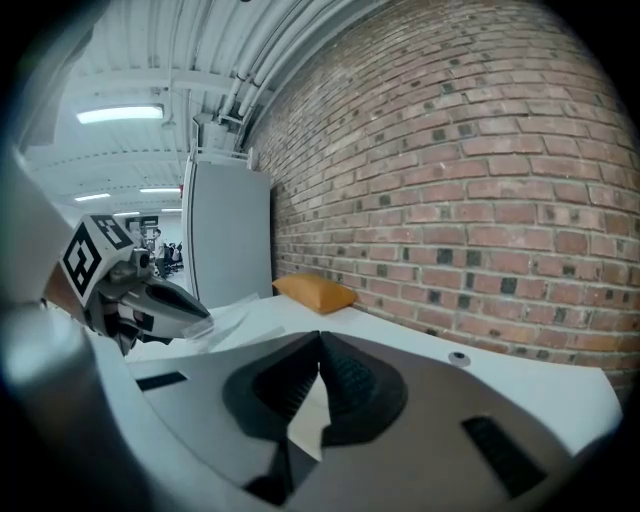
How much greater is the camera distance to the surface at (273, 233) than to the surface at (257, 237)? 18.3 cm
Is the surface at (261, 159) or the surface at (408, 285) the nearer one? The surface at (408, 285)
Which would the camera see as farther away: the surface at (209, 266) or the surface at (346, 219)? The surface at (209, 266)
What's the camera's distance to the surface at (283, 266)? 104.6 cm
Calculate the distance from the surface at (261, 159) to the surface at (257, 237). 94.0 cm
